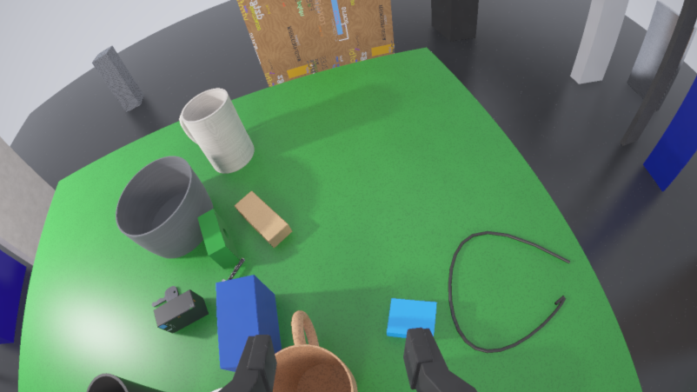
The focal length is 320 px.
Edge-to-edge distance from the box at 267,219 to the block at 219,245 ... 2.5 cm
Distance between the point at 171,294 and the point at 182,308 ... 6.3 cm
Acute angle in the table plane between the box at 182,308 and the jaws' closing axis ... 27 degrees
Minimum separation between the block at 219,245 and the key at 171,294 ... 7.6 cm
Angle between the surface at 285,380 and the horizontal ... 86 degrees
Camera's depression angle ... 54 degrees
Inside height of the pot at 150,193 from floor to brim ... 7.7 cm
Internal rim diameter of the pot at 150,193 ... 13.1 cm
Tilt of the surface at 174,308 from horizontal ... 0 degrees
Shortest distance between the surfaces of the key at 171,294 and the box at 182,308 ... 1.8 cm
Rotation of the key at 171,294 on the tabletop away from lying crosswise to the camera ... 31 degrees
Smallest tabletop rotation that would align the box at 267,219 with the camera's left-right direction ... 44 degrees
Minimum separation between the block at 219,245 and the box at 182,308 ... 4.7 cm
